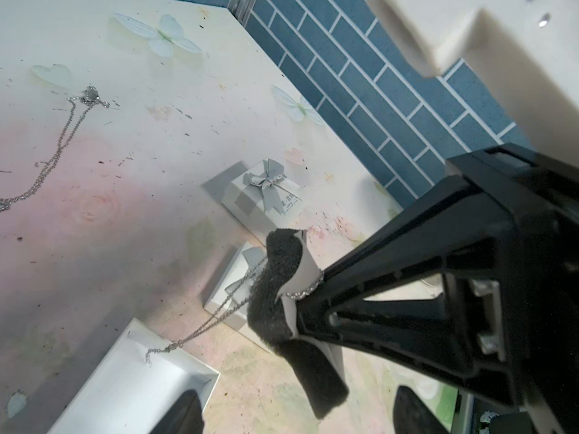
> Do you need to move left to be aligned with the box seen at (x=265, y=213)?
yes
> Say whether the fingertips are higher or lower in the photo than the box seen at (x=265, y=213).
lower
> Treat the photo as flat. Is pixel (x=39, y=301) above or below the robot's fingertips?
above
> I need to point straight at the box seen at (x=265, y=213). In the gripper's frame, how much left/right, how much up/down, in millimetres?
left 32 mm; down 50 mm
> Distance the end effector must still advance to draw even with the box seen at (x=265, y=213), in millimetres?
220 mm
